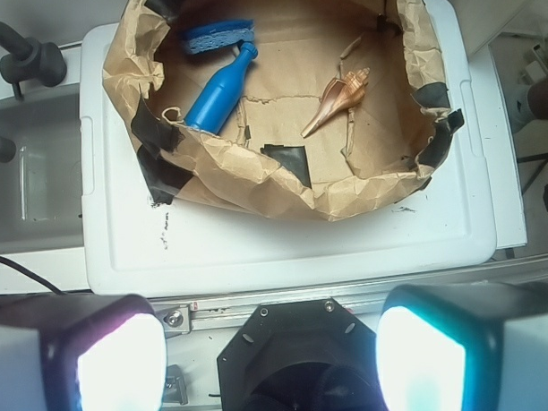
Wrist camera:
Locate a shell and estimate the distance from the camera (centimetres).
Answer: (337,98), 29 centimetres
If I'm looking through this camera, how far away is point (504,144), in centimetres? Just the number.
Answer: 31
